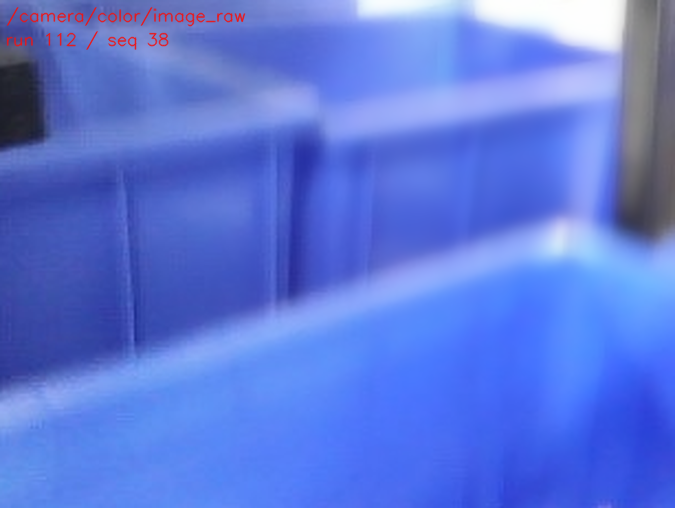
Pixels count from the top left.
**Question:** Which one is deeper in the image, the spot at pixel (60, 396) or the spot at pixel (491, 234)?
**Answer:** spot at pixel (491, 234)

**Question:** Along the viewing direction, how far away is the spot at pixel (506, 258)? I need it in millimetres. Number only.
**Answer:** 483

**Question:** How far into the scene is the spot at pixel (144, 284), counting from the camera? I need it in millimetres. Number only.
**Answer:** 624

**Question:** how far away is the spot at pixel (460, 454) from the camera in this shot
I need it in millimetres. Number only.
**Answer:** 494

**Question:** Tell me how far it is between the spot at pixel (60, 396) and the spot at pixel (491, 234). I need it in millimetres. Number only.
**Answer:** 479

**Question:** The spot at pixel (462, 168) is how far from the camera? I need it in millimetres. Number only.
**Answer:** 742

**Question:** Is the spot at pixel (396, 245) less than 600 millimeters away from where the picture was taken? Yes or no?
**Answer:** no

